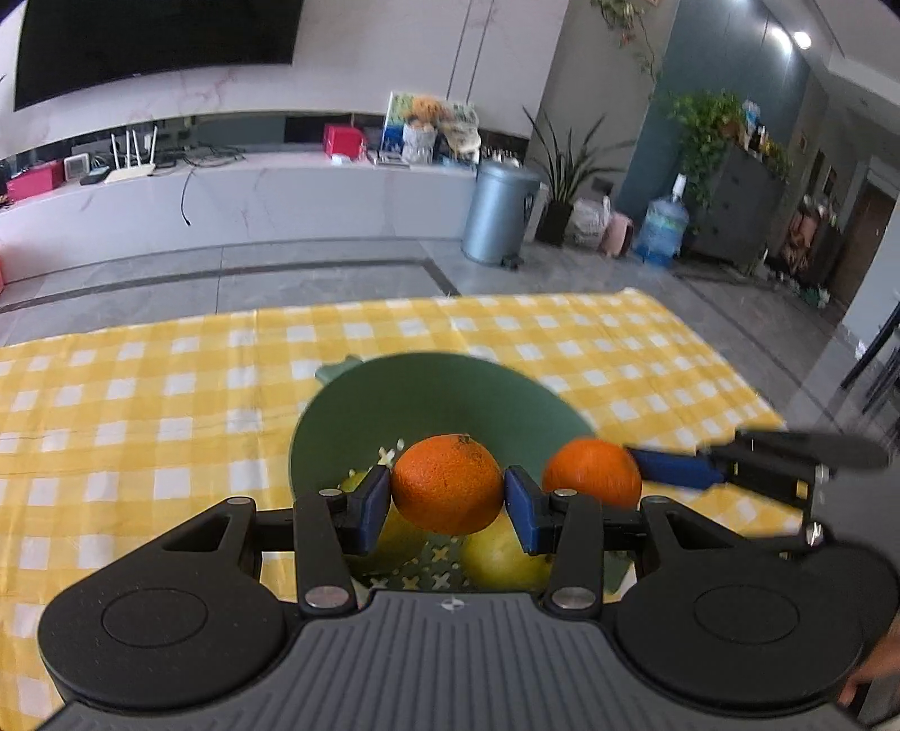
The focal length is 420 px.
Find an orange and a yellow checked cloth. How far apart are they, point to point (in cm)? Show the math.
Orange: pixel (445, 481), depth ≈ 13.9 cm
Yellow checked cloth: pixel (126, 430), depth ≈ 27.0 cm
Difference across the image ≈ 26.8 cm
Depth difference = 27.0 − 13.9 = 13.1 cm
Distance = √(difference across the image² + depth difference²) = √(26.8² + 13.1²) = 29.8 cm
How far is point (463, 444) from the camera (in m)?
0.152
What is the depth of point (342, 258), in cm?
144.7
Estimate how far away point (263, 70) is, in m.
1.174
